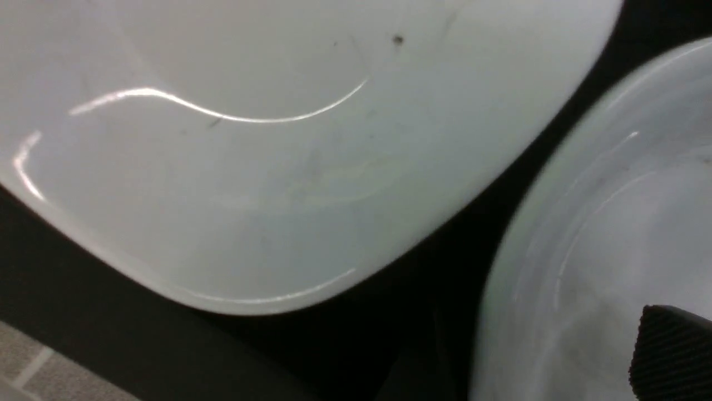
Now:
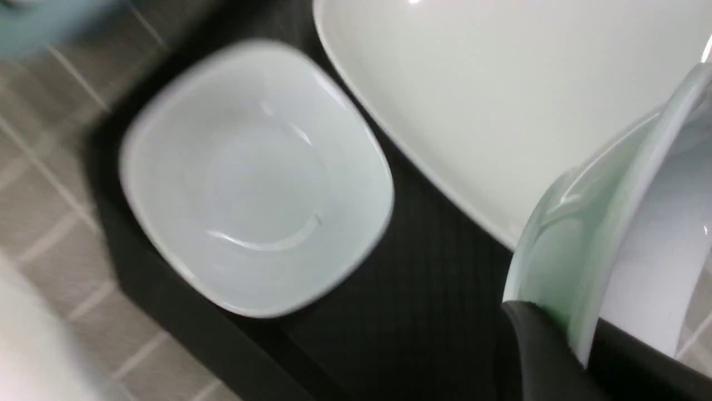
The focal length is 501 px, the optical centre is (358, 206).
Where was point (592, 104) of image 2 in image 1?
out of view
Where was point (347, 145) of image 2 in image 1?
out of view
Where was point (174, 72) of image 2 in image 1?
out of view
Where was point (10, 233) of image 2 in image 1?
out of view
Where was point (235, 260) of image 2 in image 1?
[185, 192]
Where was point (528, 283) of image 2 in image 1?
moved
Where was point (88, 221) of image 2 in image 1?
out of view
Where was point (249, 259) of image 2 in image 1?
[220, 185]
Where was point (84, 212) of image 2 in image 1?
out of view
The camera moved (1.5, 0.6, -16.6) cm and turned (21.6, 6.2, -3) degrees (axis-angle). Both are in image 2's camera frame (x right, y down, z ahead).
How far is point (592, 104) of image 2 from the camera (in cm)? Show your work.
Match in image 1: out of view, so can't triangulate
Depth ~ 31.5 cm
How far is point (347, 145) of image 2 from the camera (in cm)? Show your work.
Match in image 1: out of view, so can't triangulate
Depth ~ 27.9 cm
